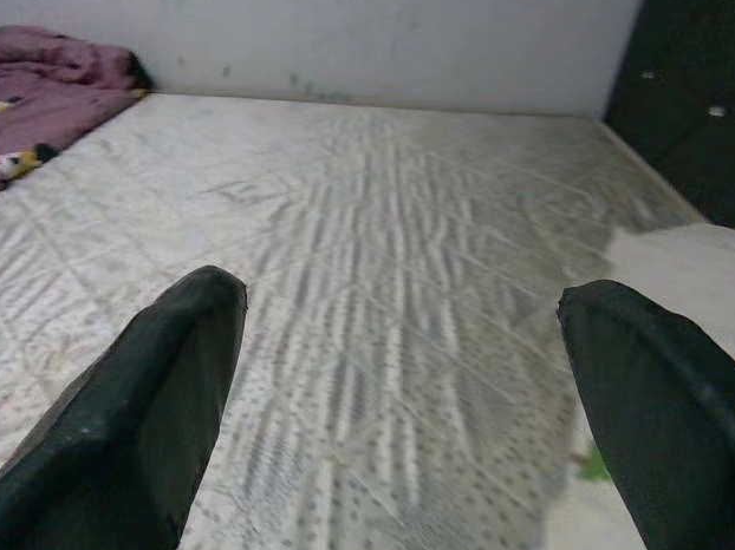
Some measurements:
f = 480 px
(1) Based on this photo, what's the distance between the spot at pixel <684, 323> and the spot at pixel <338, 227> (millimetres)?
Solution: About 736 millimetres.
(2) The spot at pixel <381, 532> from the spot at pixel <591, 538>, distance (millimetres)?
Solution: About 169 millimetres.
(3) What's the camera depth reading for the spot at pixel <58, 308> (millimetres)?
Solution: About 623 millimetres.
(4) Checking: how far is the spot at pixel <323, 144> from the spot at pixel <58, 308> (millimetres)?
Solution: About 630 millimetres.
(5) Could you estimate how far the spot at pixel <338, 227> is from the camera (millimetres)?
Solution: About 800 millimetres.
